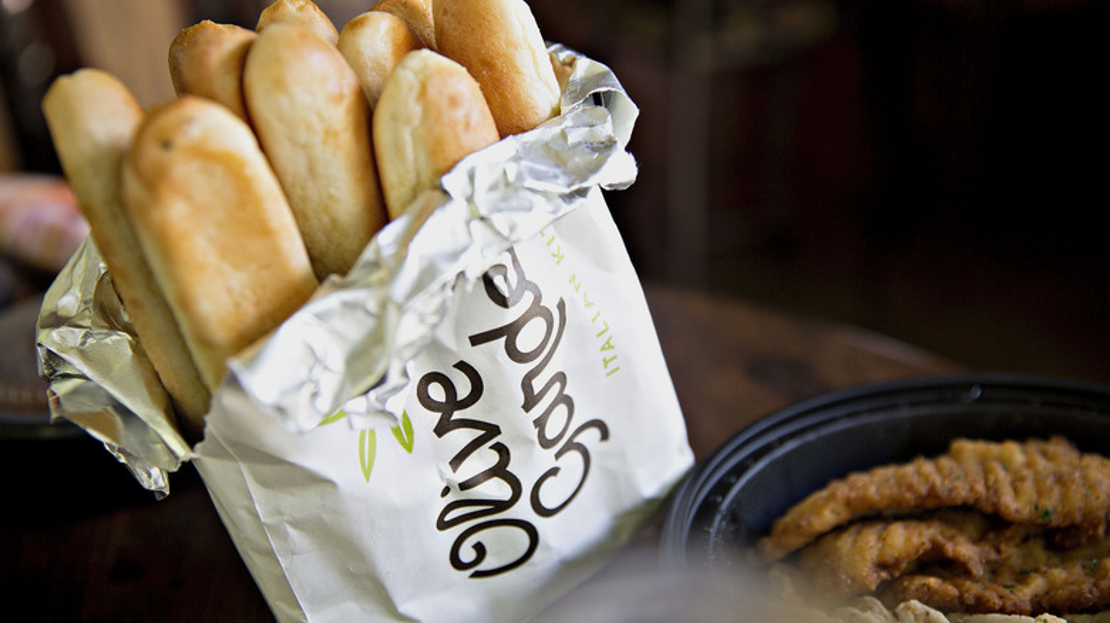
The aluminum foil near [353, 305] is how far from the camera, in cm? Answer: About 30.5 centimetres
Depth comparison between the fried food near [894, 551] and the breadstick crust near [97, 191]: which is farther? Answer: The fried food
